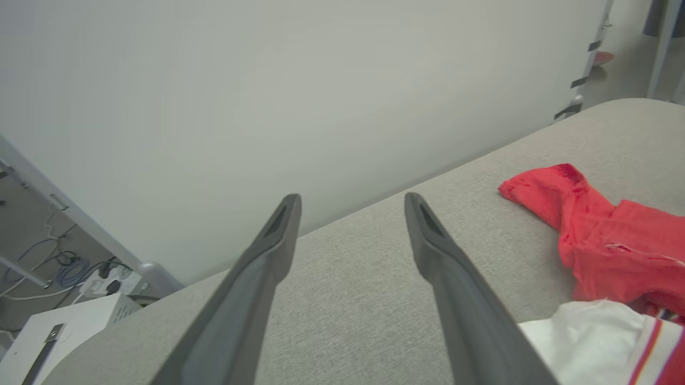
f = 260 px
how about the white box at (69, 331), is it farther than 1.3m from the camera No.
